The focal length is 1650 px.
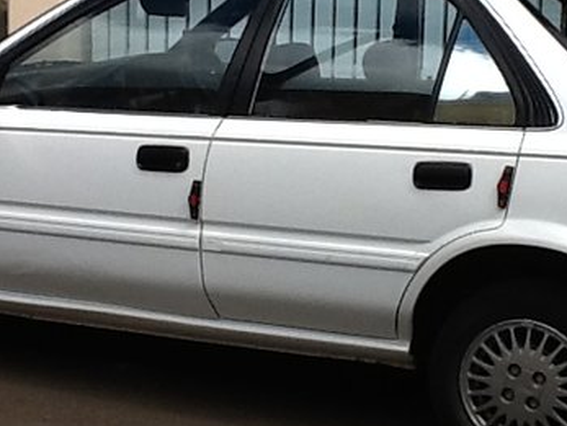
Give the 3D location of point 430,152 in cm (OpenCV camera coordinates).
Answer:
(46, -19, 520)

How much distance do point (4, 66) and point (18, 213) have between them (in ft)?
1.80

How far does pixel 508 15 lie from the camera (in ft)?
17.3

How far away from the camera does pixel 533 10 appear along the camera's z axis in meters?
5.31

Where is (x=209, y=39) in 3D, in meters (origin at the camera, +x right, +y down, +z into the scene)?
(-0.25, -0.60, 5.72)

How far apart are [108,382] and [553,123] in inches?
85.5

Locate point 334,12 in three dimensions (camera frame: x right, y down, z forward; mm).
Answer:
(171, -677, 5566)

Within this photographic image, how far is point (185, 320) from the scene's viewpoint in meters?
5.76

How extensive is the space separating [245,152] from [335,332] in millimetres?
668

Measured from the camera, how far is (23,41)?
6013 mm

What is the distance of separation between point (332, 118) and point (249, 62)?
0.38m

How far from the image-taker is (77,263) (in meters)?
5.84

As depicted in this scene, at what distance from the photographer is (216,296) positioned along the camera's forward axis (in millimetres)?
5631

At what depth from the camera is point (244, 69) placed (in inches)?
220

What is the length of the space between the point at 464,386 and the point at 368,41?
118 cm

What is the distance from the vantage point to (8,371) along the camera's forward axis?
21.2 feet

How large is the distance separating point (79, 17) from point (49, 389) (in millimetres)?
1404

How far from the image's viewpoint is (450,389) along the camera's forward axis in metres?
5.26
